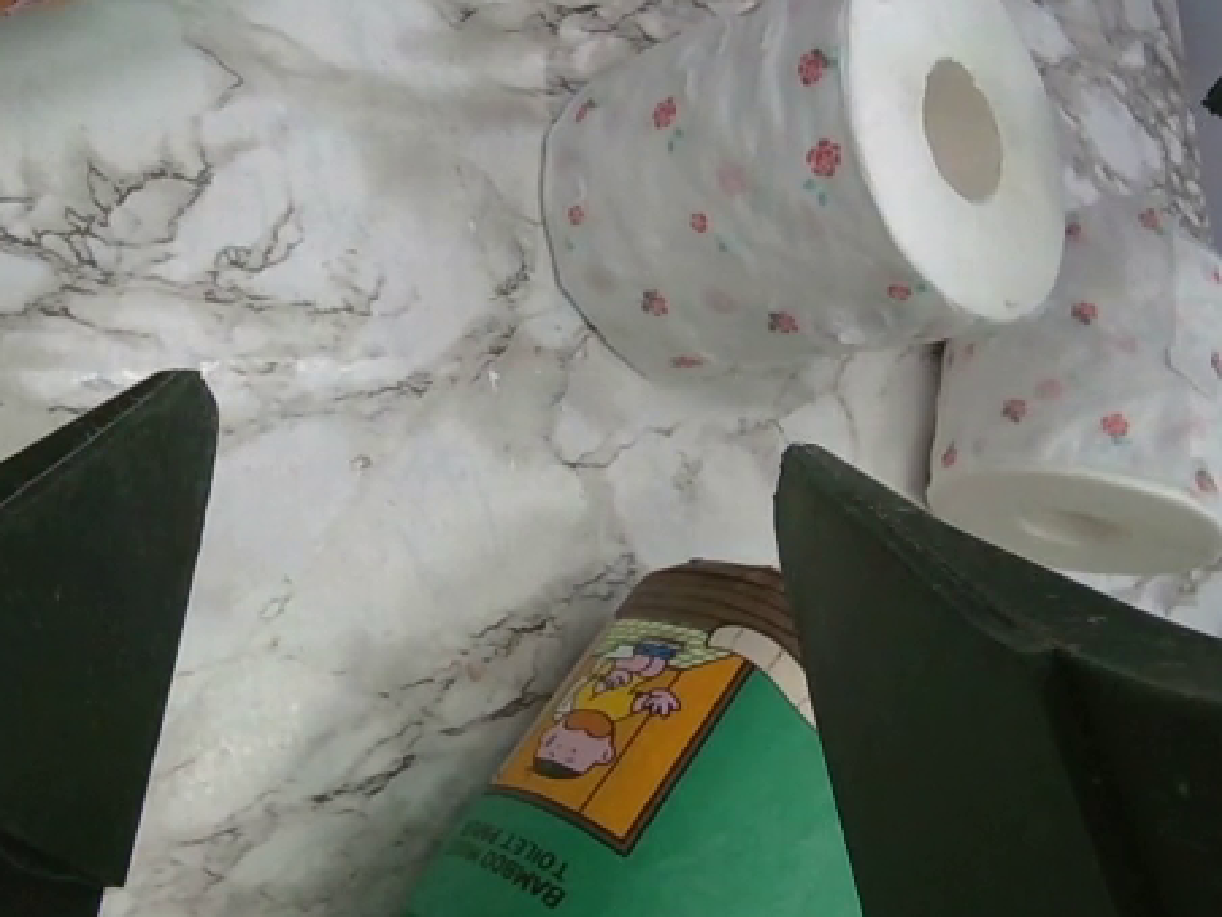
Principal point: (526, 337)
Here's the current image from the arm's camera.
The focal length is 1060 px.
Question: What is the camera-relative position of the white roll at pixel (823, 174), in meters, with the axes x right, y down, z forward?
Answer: [0.072, -0.040, 0.256]

